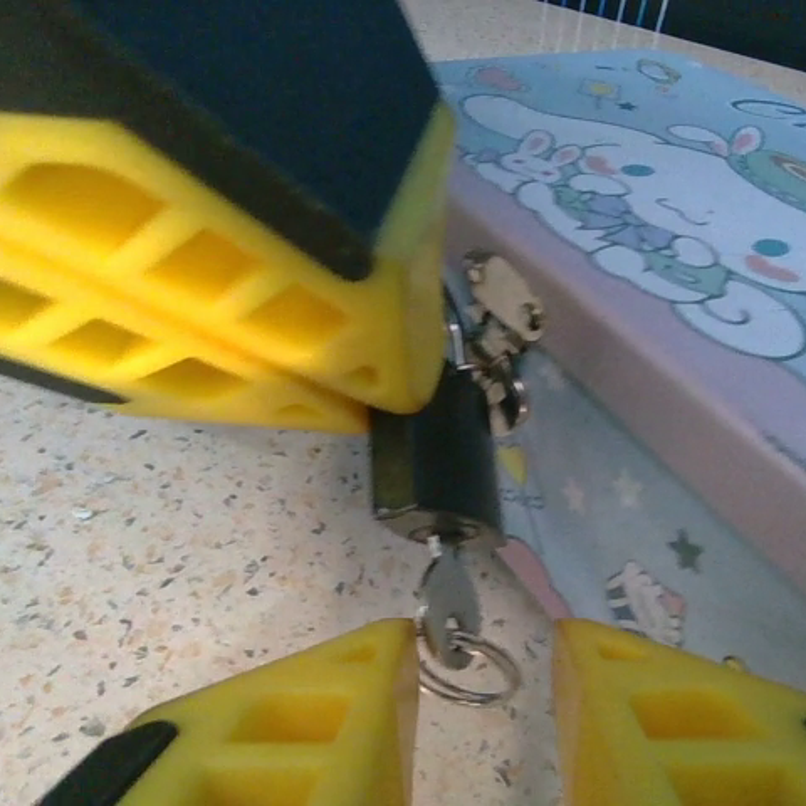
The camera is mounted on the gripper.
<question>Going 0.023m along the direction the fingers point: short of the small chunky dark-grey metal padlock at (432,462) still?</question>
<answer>no</answer>
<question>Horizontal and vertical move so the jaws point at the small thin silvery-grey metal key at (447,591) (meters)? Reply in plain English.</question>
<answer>Just 0.006m left and 0.005m up.</answer>
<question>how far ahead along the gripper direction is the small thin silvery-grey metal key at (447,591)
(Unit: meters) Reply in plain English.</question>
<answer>The small thin silvery-grey metal key at (447,591) is 0.008m ahead.</answer>
